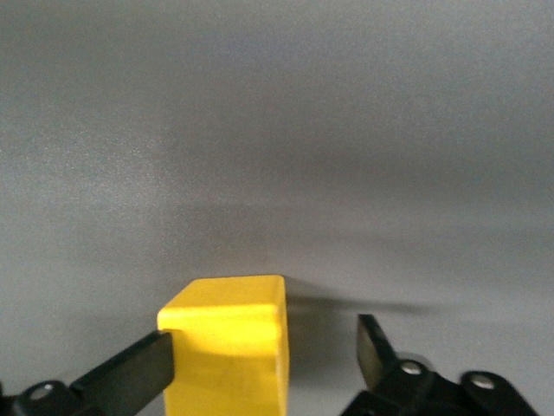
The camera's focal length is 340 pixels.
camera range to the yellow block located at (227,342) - 13 cm
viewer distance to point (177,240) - 18 cm
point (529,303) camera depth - 18 cm
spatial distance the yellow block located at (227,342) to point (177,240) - 7 cm
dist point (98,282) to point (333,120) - 15 cm
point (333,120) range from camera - 17 cm
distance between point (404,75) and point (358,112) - 3 cm
